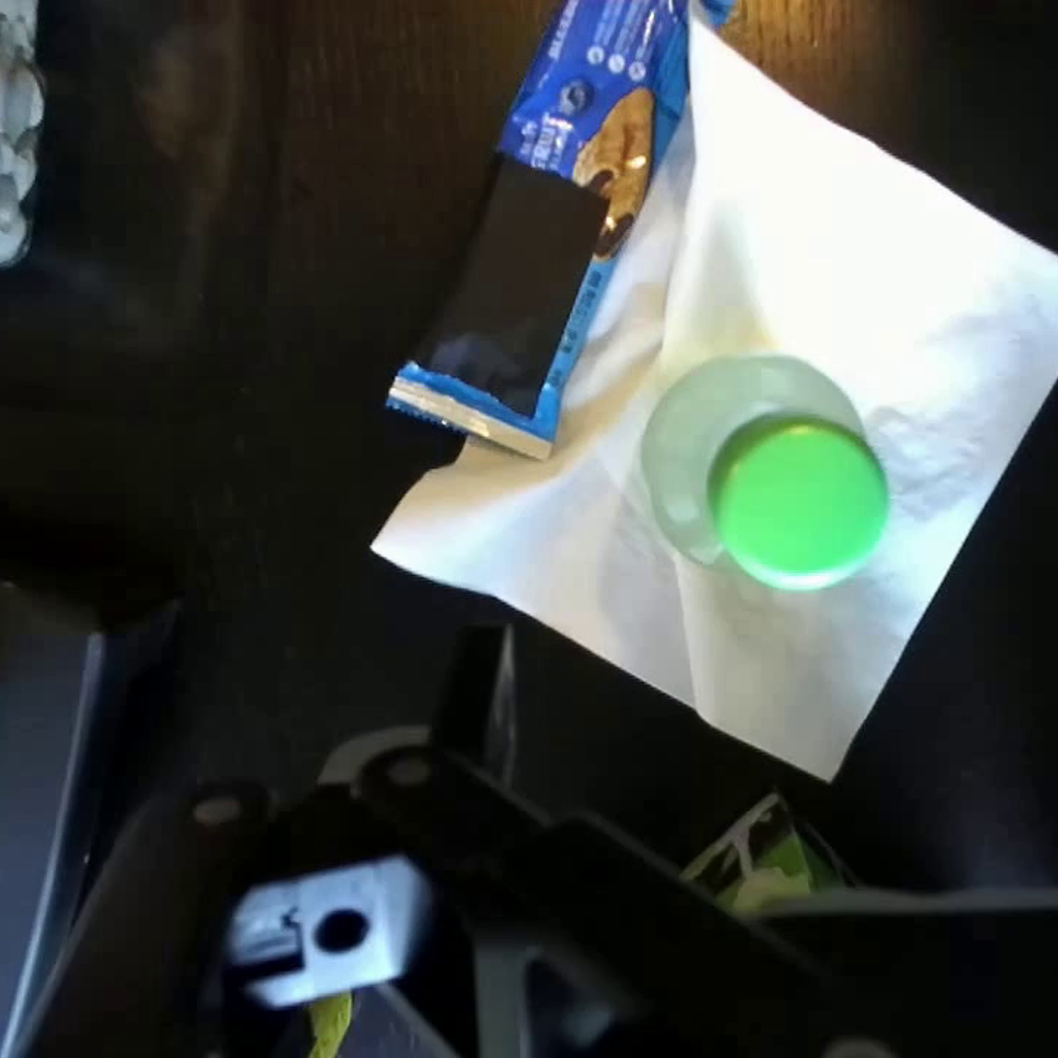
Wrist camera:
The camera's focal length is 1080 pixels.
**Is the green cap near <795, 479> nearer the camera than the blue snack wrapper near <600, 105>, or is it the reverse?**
the green cap

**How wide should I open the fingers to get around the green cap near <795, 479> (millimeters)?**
25 mm

